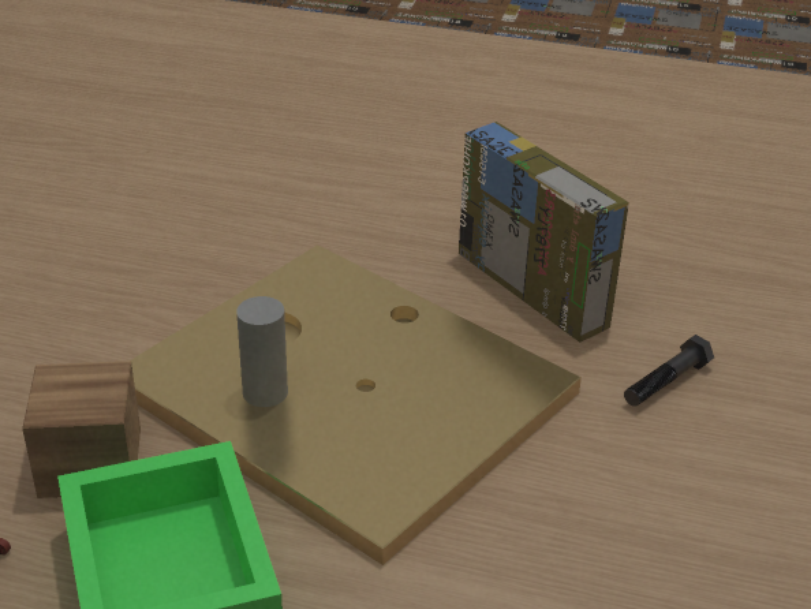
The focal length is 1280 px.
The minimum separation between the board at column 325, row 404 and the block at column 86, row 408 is 0.4 inches.
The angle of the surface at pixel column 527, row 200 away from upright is 0°.
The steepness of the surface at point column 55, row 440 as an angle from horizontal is 90°.
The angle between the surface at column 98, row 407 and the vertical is 90°.
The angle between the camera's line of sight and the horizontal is 37°.
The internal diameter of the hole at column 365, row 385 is 0.3 inches.
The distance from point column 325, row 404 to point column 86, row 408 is 3.7 inches.
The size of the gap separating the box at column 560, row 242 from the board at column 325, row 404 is 1.1 inches.
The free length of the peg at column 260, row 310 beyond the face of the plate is 1.6 inches.
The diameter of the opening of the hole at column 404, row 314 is 0.5 inches.
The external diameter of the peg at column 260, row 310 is 0.7 inches.
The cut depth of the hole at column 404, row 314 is 0.3 inches.
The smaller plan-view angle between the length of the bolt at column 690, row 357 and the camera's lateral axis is 44°.
